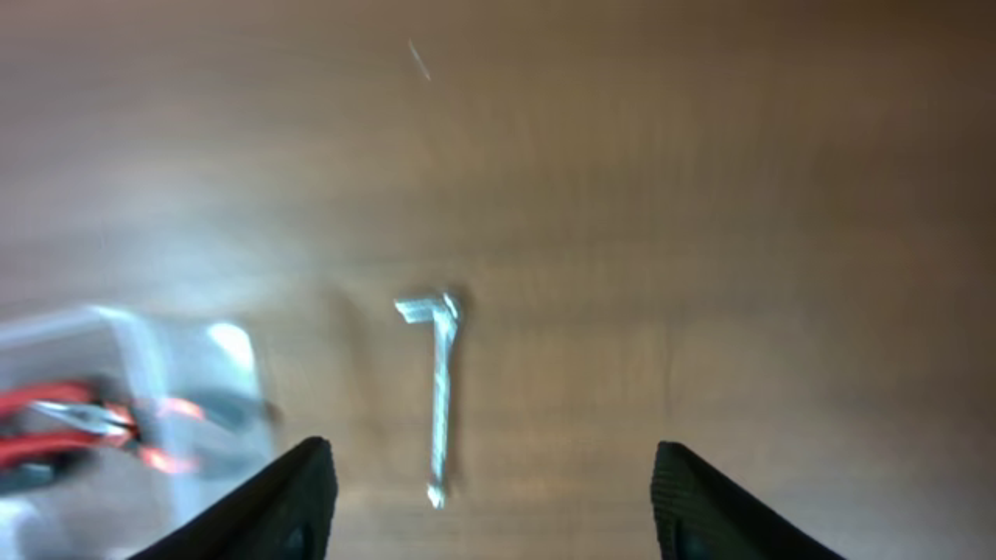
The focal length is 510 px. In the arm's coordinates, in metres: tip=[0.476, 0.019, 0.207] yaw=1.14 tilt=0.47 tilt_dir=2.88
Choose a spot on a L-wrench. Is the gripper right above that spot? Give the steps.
L-wrench: at (433, 308)
Spot straight below the gripper: (524, 348)
Gap right in the image ≈ -0.057 m
Gap up in the image ≈ 0.023 m
Image right, in the arm's axes = (cos(yaw), sin(yaw)) = (cos(1.14), sin(1.14)) = (0.418, 0.909)
Image up, in the arm's axes = (-sin(yaw), cos(yaw)) = (-0.909, 0.418)
Move = gap right · image right + gap up · image up = -0.057 · (0.418, 0.909) + 0.023 · (-0.909, 0.418) = (-0.045, -0.042) m
Goal = tip + move = (0.476, 0.019) + (-0.045, -0.042) = (0.431, -0.023) m
Distance to move = √((-0.045)² + (-0.042)²) = 0.062 m
Lined up (within 0.02 m)? 0.062 ≥ 0.02, so no
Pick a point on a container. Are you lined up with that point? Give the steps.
Container: at (115, 506)
Spot straight below the gripper: (524, 348)
Gap right in the image ≈ -0.274 m
Gap up in the image ≈ -0.112 m
Image right, in the arm's axes = (cos(yaw), sin(yaw)) = (cos(1.14), sin(1.14)) = (0.418, 0.909)
Image up, in the arm's axes = (-sin(yaw), cos(yaw)) = (-0.909, 0.418)
Move = gap right · image right + gap up · image up = -0.274 · (0.418, 0.909) + (-0.112) · (-0.909, 0.418) = (-0.013, -0.296) m
Goal = tip + move = (0.476, 0.019) + (-0.013, -0.296) = (0.463, -0.277) m
Distance to move = √((-0.013)² + (-0.296)²) = 0.296 m
Lined up (within 0.02 m)? 0.296 ≥ 0.02, so no
